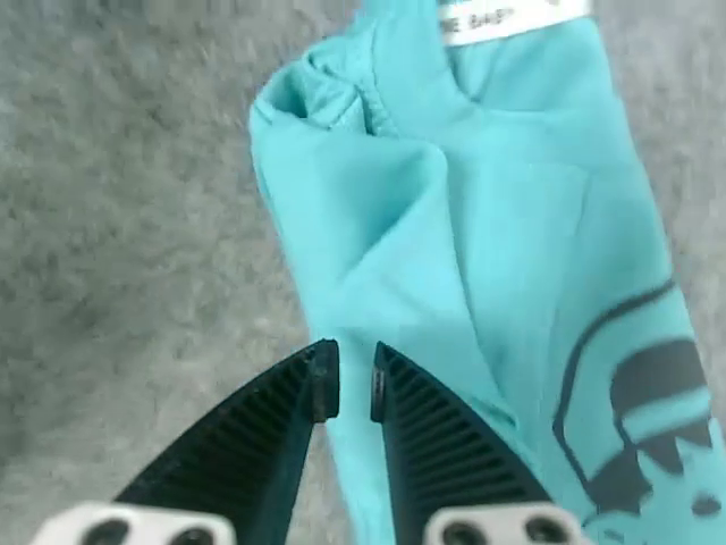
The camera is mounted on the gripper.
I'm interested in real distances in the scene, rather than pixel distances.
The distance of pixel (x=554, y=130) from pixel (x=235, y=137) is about 9 centimetres.
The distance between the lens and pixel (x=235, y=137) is 15 centimetres.
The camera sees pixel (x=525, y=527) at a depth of 7 centimetres.
